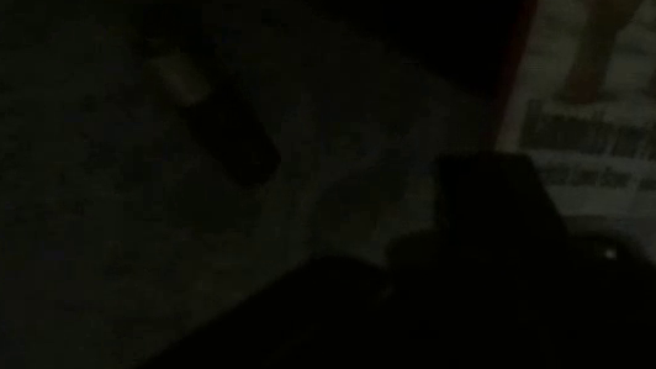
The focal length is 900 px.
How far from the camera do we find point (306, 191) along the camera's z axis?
0.807 feet

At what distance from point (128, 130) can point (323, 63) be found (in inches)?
2.09

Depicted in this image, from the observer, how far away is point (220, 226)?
234mm

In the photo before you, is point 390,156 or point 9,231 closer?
point 9,231

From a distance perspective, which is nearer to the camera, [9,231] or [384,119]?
[9,231]

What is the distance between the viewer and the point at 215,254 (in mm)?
237

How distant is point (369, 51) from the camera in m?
0.23

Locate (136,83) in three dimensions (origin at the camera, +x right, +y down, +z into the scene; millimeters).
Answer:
(-42, -22, 198)

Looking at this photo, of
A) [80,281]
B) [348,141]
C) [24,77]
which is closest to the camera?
[24,77]

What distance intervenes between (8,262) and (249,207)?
0.06m

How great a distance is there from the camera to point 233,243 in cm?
23.9

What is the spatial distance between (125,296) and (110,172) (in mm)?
36

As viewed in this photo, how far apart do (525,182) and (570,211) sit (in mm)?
56

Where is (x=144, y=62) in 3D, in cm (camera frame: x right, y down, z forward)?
(-4.0, -2.7, 19.5)

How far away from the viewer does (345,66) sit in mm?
232

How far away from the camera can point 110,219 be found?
21.2 cm

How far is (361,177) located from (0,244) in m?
0.10

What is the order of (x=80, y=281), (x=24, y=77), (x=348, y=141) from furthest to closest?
(x=348, y=141) > (x=80, y=281) > (x=24, y=77)

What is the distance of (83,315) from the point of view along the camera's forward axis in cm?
22.1

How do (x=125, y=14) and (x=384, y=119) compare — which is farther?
(x=384, y=119)

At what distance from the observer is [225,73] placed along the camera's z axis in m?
0.21

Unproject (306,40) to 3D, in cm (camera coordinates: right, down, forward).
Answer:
(-0.5, -3.6, 22.0)

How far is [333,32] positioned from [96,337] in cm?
9.5
